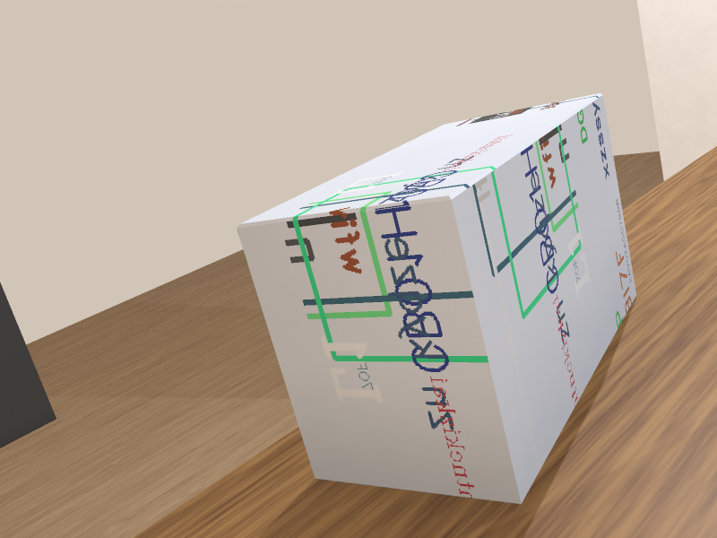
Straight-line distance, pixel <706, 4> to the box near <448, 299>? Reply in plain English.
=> roughly 1730 mm
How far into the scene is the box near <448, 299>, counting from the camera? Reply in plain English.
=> Close to 163 mm.
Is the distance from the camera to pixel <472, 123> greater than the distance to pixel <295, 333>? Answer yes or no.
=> Yes.
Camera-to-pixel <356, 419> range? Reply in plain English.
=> Maybe 191 mm.
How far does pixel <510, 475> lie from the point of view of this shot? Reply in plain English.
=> Roughly 172 mm from the viewpoint.
